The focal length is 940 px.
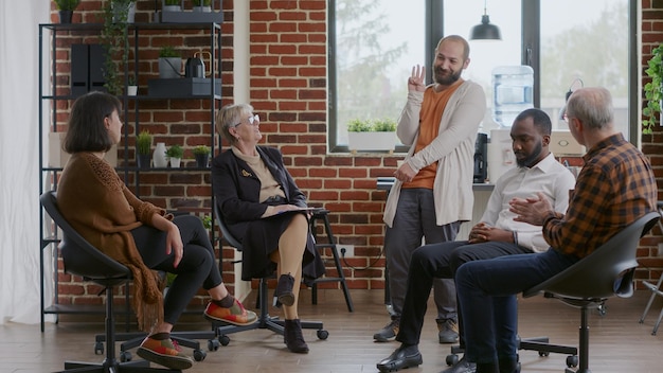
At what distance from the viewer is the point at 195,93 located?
519 cm

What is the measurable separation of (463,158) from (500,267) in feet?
4.31

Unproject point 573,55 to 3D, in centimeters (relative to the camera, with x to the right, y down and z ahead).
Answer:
(162, -88, 632)

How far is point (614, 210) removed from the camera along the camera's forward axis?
3172 millimetres

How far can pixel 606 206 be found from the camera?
3168 mm

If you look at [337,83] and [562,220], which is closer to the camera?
[562,220]

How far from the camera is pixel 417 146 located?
4.76 m

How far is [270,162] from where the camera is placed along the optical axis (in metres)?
4.96

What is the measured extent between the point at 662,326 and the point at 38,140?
142 inches

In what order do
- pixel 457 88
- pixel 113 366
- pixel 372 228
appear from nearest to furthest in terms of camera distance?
pixel 113 366
pixel 457 88
pixel 372 228

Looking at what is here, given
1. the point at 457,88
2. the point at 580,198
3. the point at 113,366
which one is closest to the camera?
the point at 580,198

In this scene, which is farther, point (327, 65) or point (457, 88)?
point (327, 65)

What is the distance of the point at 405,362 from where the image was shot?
411cm

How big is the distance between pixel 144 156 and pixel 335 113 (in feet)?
5.16

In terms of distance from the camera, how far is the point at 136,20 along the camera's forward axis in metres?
5.60

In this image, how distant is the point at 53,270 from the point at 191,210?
0.90m

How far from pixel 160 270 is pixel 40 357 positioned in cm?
82

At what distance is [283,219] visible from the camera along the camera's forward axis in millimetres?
4715

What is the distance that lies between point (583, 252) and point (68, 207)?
196cm

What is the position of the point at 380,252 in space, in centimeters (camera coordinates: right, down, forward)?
(33, 44, 624)

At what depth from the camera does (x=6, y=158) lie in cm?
528

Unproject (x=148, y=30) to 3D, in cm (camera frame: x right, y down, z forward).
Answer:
(-107, -92, 555)
